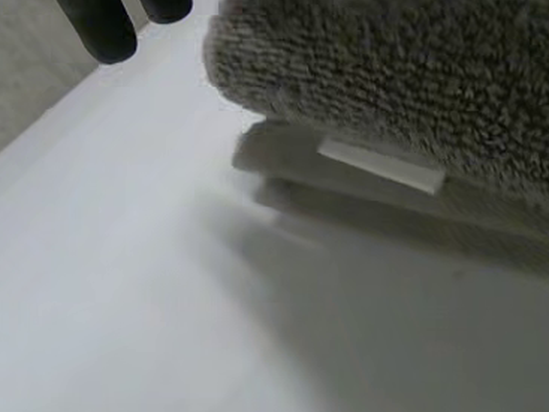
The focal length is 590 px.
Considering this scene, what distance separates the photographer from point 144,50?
1.826 ft

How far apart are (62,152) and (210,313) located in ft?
0.975

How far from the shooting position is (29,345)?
0.256 meters

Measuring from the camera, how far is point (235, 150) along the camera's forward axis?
0.862ft

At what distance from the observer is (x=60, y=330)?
0.250m

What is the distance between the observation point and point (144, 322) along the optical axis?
21.8 cm

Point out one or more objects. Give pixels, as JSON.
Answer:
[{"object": "white label", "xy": [382, 165]}, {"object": "towel", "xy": [488, 78]}]

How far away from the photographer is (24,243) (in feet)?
1.154

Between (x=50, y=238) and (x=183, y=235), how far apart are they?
0.121 m

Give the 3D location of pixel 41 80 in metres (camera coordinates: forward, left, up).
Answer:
(0.631, 0.239, 0.131)

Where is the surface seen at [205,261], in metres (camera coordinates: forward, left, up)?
(0.229, 0.026, -0.021)

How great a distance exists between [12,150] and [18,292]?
1.079 ft

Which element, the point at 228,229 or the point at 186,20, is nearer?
the point at 228,229

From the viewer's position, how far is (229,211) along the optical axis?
0.244 metres

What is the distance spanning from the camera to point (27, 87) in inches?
24.69

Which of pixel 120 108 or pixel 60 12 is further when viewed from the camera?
pixel 60 12
